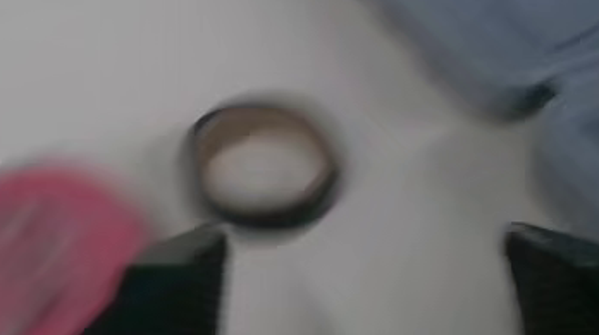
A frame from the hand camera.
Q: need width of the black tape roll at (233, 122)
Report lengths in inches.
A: 1.7
